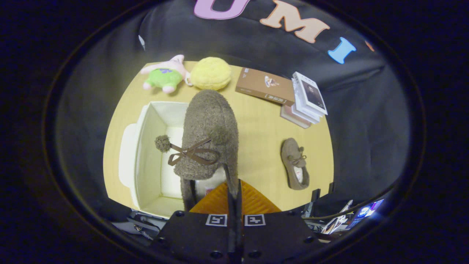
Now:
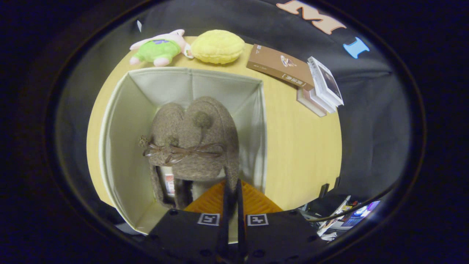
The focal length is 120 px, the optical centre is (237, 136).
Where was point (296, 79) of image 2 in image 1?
[277, 97]
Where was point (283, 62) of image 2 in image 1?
[266, 83]
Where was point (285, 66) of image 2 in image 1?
[268, 87]
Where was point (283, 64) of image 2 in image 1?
[266, 85]
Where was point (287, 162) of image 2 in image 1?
[271, 168]
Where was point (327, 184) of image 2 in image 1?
[319, 189]
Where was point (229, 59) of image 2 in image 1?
[219, 86]
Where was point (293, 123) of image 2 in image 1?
[276, 135]
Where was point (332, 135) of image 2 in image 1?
[320, 143]
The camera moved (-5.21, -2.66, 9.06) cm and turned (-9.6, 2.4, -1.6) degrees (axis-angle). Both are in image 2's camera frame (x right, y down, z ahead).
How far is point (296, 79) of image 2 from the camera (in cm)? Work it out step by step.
Match in image 1: (277, 97)
Lens distortion: too large to triangulate
Depth by eye ≈ 34.5 cm
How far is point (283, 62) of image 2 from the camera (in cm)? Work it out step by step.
Match in image 1: (266, 83)
Lens distortion: too large to triangulate
Depth by eye ≈ 34.4 cm
